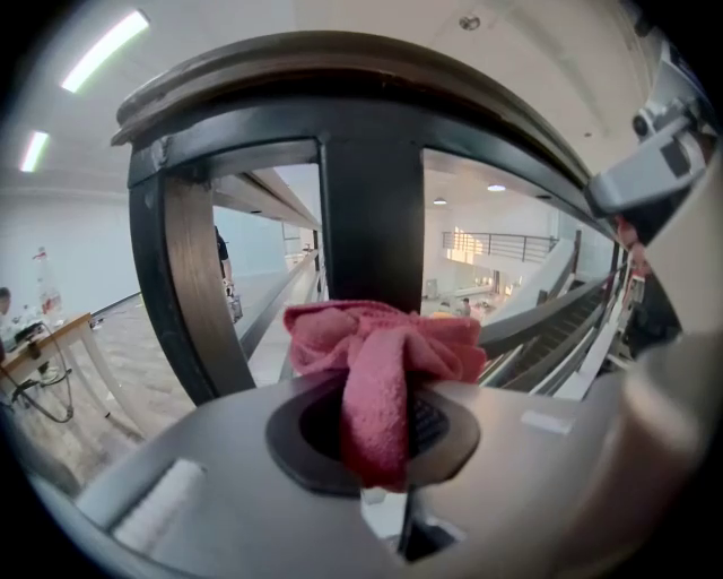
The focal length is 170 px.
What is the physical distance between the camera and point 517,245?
14.582 ft

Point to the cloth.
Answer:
(379, 361)

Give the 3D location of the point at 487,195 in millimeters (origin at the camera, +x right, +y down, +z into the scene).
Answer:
(4753, -3355, 5259)

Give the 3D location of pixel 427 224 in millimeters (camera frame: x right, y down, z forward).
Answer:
(3243, -2942, 8097)

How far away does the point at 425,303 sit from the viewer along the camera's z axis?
27.854 feet

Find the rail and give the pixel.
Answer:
[339, 79]

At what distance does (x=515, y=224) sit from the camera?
14.435 feet

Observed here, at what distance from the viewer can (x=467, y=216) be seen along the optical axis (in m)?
6.523

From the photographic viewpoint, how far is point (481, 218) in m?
5.778

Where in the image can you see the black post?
(372, 215)

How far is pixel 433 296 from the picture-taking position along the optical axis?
29.983 feet

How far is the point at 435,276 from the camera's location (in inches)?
351.65

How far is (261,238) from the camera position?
3.998m
